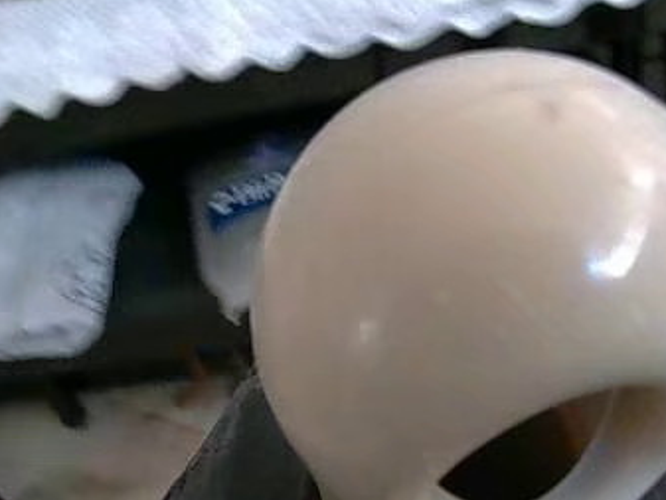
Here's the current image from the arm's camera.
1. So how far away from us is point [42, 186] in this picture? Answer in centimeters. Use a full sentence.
The camera depth at point [42, 186] is 87.8 cm.
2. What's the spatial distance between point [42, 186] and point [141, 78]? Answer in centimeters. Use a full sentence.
The actual distance between point [42, 186] and point [141, 78] is close to 21.3 cm.
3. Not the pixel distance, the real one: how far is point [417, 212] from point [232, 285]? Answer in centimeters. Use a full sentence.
Between point [417, 212] and point [232, 285], the distance is 73.3 cm.
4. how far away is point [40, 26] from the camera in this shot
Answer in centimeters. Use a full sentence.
In this image, the depth of point [40, 26] is roughly 72.9 cm.
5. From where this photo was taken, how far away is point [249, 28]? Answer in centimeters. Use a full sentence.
Point [249, 28] lies at roughly 71.1 cm from the camera.
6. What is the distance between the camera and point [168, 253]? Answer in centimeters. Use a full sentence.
Measured from the camera, point [168, 253] is 85.9 cm away.
